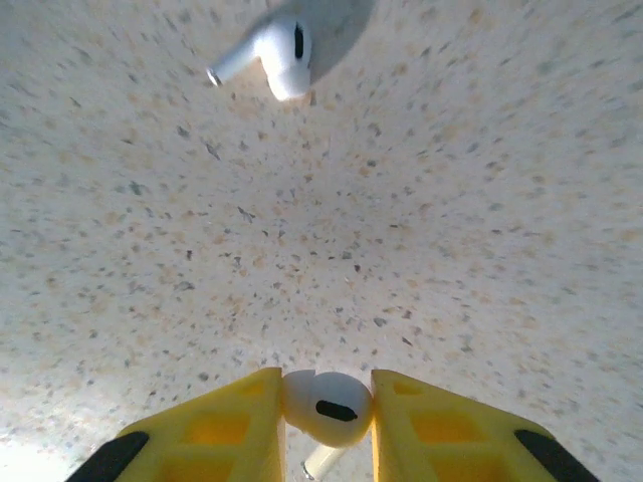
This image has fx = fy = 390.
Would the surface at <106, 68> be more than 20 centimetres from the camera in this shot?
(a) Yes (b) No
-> b
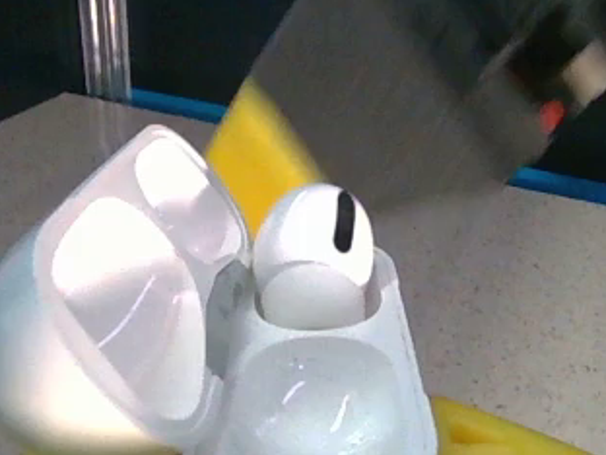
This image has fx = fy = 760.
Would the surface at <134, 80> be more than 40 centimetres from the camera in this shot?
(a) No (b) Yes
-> b
